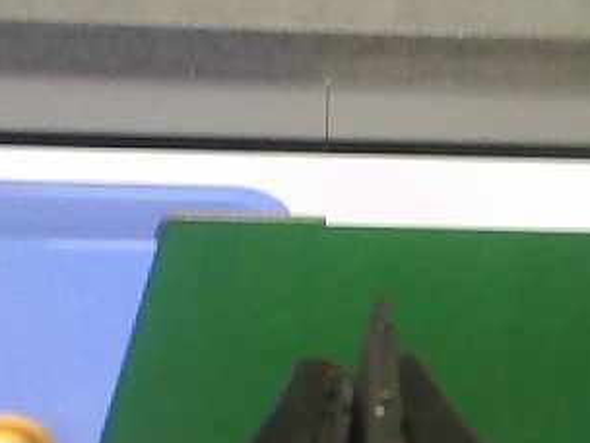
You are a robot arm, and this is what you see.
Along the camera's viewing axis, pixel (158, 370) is 38.0 cm out.
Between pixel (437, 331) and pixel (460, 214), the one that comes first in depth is pixel (437, 331).
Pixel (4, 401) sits 45.6 cm from the camera.
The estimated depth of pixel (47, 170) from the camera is 61.7 cm.
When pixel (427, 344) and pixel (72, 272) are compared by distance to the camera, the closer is pixel (427, 344).
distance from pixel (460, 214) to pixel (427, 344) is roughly 20.2 cm
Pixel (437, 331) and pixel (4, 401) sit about 20.7 cm from each other.
